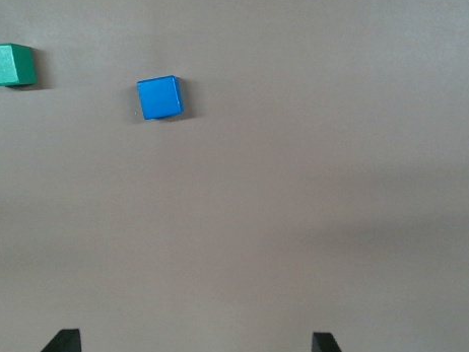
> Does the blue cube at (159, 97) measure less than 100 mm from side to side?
Yes.
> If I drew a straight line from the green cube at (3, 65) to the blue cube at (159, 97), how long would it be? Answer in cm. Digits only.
19.9
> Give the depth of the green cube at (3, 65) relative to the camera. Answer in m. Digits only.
0.491
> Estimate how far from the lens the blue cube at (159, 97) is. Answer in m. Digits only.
0.508
